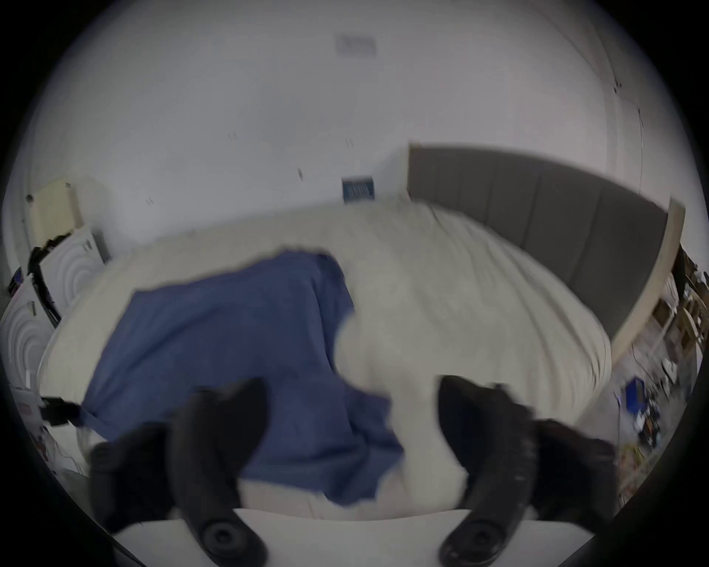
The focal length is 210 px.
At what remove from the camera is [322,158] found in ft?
3.194

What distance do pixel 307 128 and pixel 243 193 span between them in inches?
19.06

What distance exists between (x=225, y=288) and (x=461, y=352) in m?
0.490

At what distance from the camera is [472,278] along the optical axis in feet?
1.316

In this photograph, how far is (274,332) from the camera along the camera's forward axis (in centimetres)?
32.7

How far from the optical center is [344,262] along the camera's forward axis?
1.604 ft

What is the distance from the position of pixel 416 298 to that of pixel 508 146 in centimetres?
163.2

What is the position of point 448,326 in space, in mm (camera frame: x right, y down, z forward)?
(153, 69, 315)

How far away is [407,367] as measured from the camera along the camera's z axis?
0.874 feet

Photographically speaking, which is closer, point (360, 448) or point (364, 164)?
point (360, 448)

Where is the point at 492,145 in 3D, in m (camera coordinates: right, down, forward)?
(0.969, -0.975, 1.053)

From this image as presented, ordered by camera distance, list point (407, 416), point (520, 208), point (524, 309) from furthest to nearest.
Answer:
1. point (520, 208)
2. point (524, 309)
3. point (407, 416)

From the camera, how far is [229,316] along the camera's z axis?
356 mm

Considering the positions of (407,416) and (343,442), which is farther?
(407,416)

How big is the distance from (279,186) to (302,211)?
26.9cm

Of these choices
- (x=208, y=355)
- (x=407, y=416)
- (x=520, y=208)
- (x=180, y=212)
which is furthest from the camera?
(x=180, y=212)

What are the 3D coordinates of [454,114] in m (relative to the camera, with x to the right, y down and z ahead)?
(0.612, -1.045, 0.917)

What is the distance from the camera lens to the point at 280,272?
17.02 inches

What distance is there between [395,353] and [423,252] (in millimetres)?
305

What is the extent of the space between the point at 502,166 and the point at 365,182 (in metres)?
0.798

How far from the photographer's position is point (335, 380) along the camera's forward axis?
0.843 ft

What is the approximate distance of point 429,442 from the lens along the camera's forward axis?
181 millimetres

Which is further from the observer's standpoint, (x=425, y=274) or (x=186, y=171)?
(x=186, y=171)
